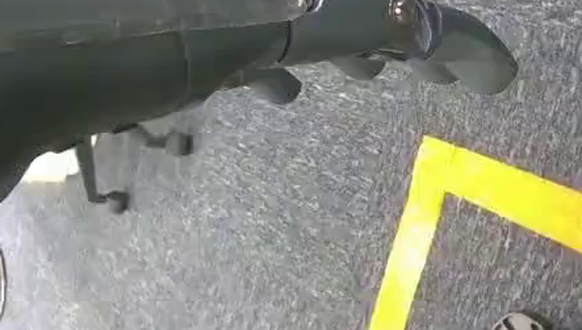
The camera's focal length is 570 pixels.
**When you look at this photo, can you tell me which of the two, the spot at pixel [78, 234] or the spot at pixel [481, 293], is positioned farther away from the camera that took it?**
Probably the spot at pixel [78, 234].

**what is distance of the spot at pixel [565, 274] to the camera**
That's 20.3 inches.

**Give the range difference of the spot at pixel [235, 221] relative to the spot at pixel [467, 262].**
14.1 inches behind.

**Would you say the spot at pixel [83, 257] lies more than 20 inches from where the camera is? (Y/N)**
Y

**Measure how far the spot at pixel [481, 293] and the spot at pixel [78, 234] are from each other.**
~46.1 inches

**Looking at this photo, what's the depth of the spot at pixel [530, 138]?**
I'd estimate 21.9 inches.

